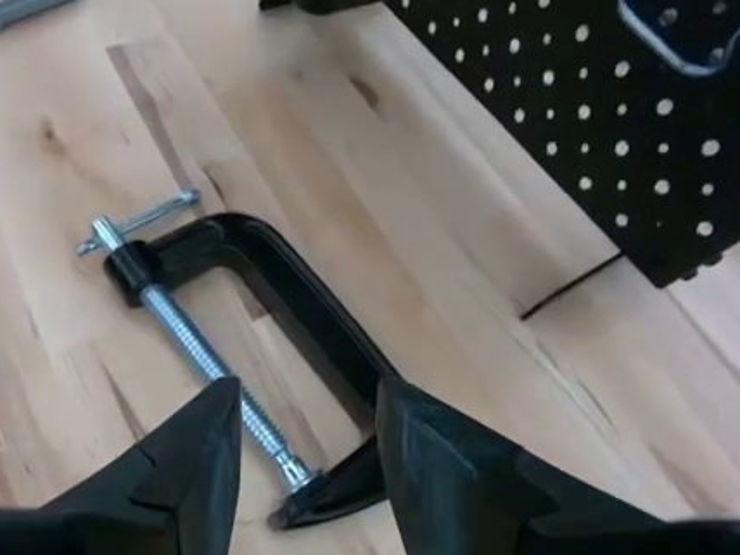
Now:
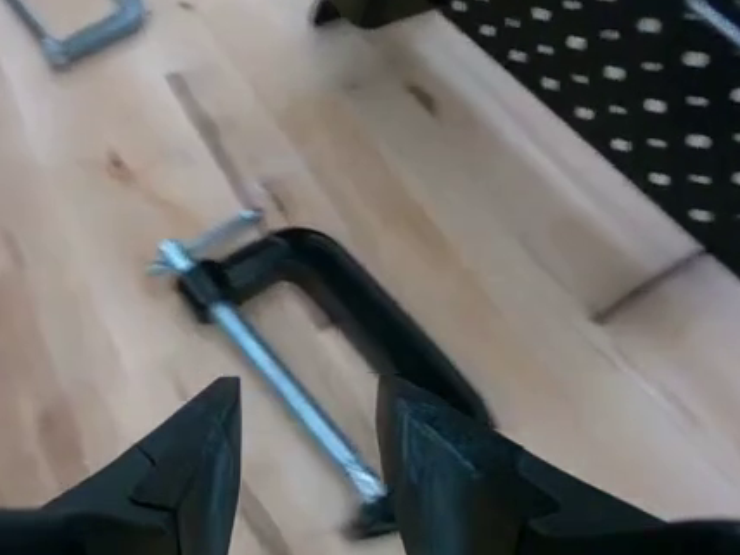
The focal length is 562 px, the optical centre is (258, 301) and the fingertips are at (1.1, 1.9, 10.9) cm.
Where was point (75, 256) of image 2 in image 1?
out of view
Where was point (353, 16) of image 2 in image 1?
[302, 1]
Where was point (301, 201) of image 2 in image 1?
[240, 186]
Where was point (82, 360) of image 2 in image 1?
[0, 342]
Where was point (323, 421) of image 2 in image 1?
[253, 410]
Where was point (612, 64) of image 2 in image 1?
[549, 70]
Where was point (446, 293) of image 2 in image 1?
[379, 284]
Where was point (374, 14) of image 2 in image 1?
[322, 1]
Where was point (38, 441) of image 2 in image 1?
out of view
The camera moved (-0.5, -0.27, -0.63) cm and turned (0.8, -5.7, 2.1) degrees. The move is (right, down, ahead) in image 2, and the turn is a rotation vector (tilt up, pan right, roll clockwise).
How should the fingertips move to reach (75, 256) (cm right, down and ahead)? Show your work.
In image 1: out of view, so can't triangulate
Depth ≈ 28.8 cm
Right of the camera = (x − centre x) × depth ÷ focal length = (75 − 258) × 28.8 ÷ 562 = -9.4 cm
Down from the camera = (y − centre y) × depth ÷ focal length = (256 − 301) × 28.8 ÷ 562 = -2.3 cm
From the fingertips = (right, down, depth) − fingertips = (-9.4, -2.3, 28.8) − (1.1, 1.9, 10.9) = (-10.5, -4.2, 17.9) cm
If I closed now, would that point be between the fingertips? no
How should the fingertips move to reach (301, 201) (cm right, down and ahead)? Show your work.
In image 1: (240, 186)
Lens distortion: small
With the camera's turn undone = (240, 186) rotated by (-0.8, 5.7, -2.1) degrees = (292, 194)
Shift in x = 292 − 301 = -9 px, too small to triangulate
Depth ≈ 30.7 cm
Right of the camera = (x − centre x) × depth ÷ focal length = (301 − 258) × 30.7 ÷ 562 = 2.3 cm
Down from the camera = (y − centre y) × depth ÷ focal length = (201 − 301) × 30.7 ÷ 562 = -5.5 cm
From the fingertips = (right, down, depth) − fingertips = (2.3, -5.5, 30.7) − (1.1, 1.9, 10.9) = (1.2, -7.4, 19.8) cm
If I closed now, would that point be between the fingertips? no
